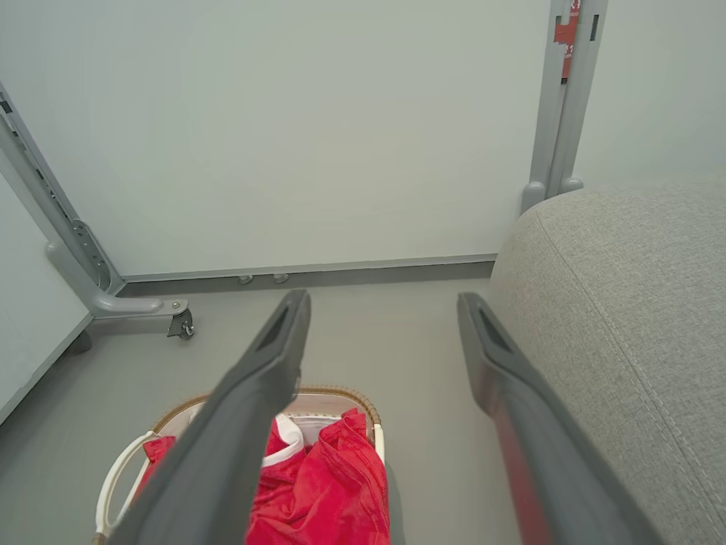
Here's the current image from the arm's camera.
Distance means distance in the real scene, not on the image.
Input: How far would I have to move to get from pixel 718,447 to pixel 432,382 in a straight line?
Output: 47.6 cm.
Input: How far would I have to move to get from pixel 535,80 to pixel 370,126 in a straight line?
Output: 28.2 cm.
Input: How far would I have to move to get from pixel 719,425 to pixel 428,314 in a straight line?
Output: 60.4 cm.
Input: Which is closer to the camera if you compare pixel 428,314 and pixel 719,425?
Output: Pixel 719,425.
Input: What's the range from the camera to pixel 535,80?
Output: 61.9 cm.
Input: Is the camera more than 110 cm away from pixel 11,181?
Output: Nope.
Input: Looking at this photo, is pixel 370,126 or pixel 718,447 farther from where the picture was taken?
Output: Pixel 370,126.
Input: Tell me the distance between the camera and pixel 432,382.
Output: 64.0 cm.
